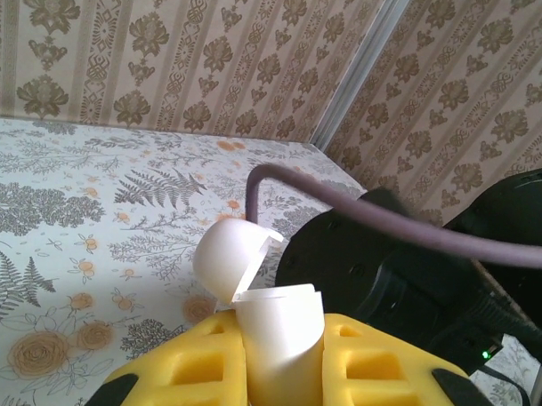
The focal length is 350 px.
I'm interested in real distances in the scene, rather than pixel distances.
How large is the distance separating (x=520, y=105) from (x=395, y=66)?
0.306m

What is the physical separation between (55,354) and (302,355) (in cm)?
29.5

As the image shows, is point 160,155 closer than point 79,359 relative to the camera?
No

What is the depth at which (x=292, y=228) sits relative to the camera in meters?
0.590

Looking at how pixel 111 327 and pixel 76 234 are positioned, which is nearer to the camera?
pixel 111 327

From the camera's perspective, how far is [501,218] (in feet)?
0.561

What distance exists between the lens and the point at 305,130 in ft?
3.319

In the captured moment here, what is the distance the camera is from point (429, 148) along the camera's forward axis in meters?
0.834

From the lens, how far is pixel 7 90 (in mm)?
520

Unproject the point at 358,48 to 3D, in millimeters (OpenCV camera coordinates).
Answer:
(232, -411, 914)

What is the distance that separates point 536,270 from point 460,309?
0.038 m

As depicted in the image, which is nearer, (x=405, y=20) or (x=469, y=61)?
(x=469, y=61)

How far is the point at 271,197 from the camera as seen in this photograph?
64.7 cm

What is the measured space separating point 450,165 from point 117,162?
710 millimetres

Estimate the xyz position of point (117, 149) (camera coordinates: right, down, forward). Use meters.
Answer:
(-0.248, -0.086, 0.561)

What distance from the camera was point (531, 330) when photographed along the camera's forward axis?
0.147 m

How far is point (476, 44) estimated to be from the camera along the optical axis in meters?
0.749

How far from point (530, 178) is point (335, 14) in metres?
0.747

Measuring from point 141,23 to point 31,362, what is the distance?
51.5cm

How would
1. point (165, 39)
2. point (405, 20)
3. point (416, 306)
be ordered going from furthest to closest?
1. point (405, 20)
2. point (165, 39)
3. point (416, 306)

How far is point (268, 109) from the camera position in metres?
0.867

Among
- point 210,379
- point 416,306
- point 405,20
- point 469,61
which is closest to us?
point 210,379

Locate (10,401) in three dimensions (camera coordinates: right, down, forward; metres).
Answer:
(-0.186, 0.142, 0.248)
